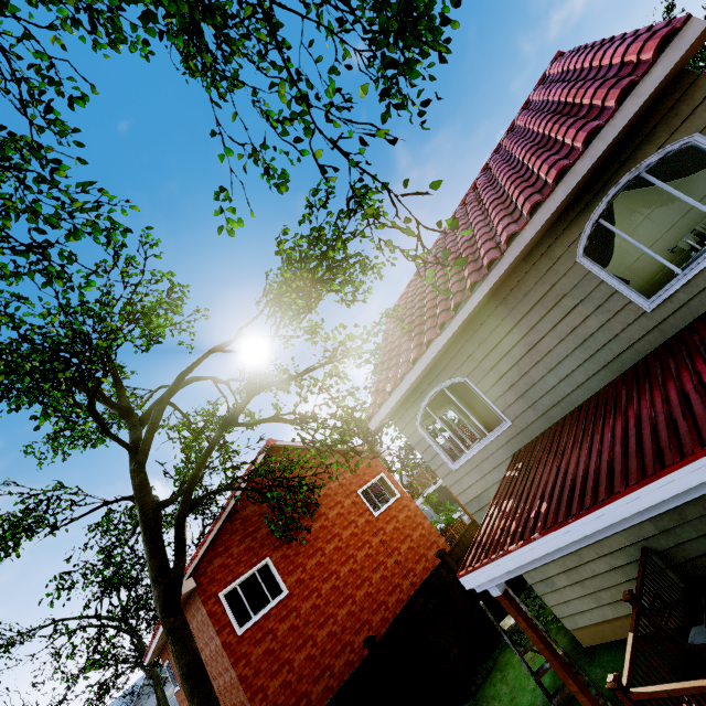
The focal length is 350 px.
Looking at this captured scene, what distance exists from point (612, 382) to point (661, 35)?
4658 mm

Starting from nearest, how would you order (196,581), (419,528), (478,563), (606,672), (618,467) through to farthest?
(618,467) < (478,563) < (606,672) < (196,581) < (419,528)

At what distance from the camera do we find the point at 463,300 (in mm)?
6777

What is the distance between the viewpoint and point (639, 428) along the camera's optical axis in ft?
13.0

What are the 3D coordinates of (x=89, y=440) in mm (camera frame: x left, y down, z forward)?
(10958, 3653, 14703)

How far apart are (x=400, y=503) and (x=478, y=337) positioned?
12.7 m

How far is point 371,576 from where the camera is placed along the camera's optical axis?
14.4 m

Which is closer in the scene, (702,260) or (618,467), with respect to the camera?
(618,467)

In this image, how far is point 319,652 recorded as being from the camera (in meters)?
11.9

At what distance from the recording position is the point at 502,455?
7.46 meters

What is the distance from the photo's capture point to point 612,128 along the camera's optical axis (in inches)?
191

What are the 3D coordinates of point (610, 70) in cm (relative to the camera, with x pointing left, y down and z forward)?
(-398, -437, 545)

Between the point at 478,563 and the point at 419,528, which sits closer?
the point at 478,563

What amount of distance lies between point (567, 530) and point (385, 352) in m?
7.19

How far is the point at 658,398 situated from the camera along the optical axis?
4.19m

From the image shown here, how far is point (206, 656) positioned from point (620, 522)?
15052mm

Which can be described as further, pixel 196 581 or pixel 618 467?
pixel 196 581

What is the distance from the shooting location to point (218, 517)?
13.2 metres

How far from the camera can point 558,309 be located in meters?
6.18

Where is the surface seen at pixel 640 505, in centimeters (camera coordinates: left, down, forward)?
(-264, 140, 324)

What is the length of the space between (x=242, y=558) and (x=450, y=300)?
11.9 metres

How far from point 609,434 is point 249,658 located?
12.6 metres

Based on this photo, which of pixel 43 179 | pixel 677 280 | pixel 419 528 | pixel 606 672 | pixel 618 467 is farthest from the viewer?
pixel 419 528
